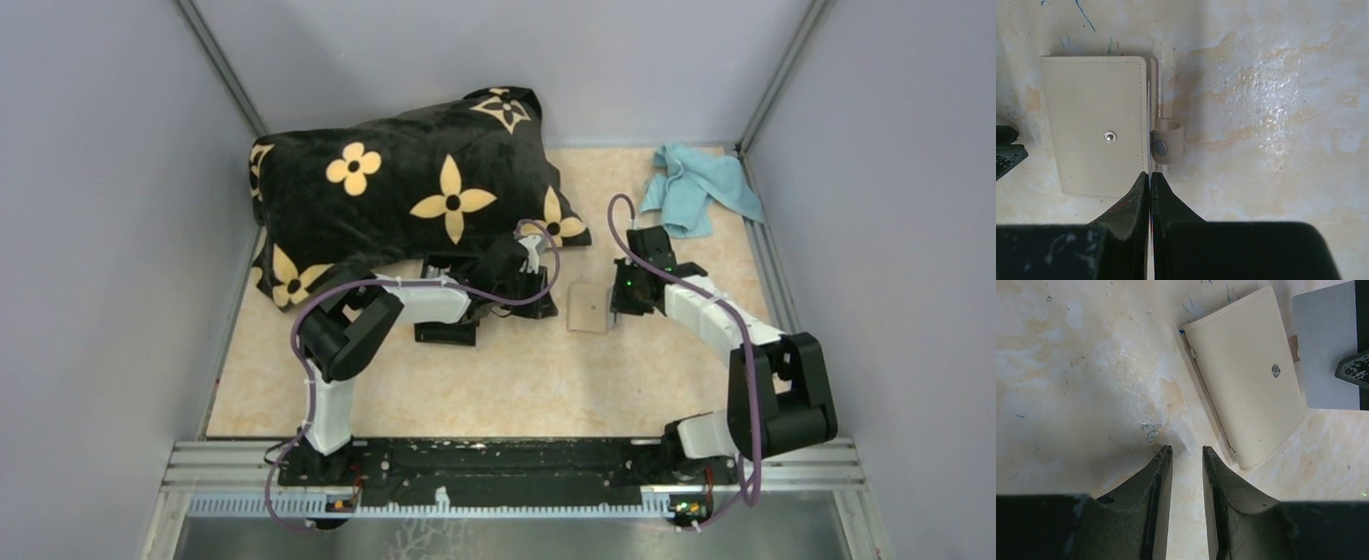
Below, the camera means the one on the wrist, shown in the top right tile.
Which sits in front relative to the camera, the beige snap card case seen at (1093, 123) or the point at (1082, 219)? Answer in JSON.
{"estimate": "beige snap card case seen at (1093, 123)"}
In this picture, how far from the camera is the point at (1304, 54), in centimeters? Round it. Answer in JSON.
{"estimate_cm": 15}
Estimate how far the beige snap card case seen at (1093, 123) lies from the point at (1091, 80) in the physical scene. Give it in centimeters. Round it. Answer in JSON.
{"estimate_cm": 3}
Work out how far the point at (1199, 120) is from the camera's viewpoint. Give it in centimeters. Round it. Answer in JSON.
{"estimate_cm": 17}
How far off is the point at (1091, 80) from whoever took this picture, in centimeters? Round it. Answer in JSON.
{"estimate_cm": 15}
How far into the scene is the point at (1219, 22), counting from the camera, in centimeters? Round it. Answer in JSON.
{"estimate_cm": 15}
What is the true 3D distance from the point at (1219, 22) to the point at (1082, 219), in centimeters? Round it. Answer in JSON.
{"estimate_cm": 20}
